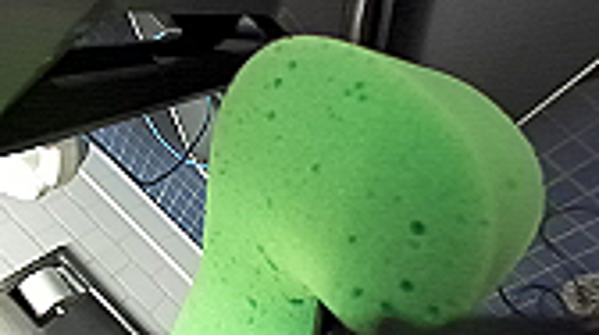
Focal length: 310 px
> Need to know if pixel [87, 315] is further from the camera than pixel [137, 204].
no
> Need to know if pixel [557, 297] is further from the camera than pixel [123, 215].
no
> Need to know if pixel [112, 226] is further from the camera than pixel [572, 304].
yes
